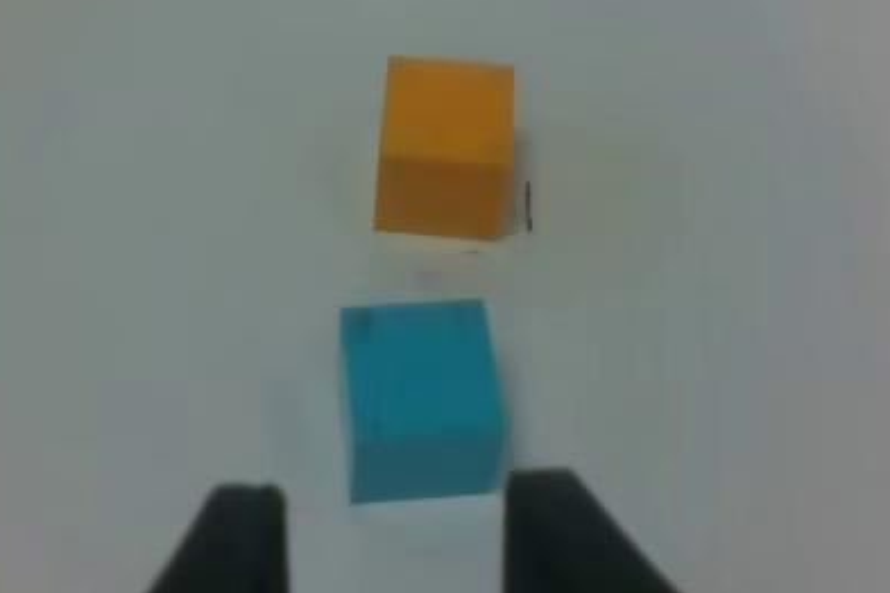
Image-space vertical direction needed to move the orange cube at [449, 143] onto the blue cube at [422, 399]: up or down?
Down
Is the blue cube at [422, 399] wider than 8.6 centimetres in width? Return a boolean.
False
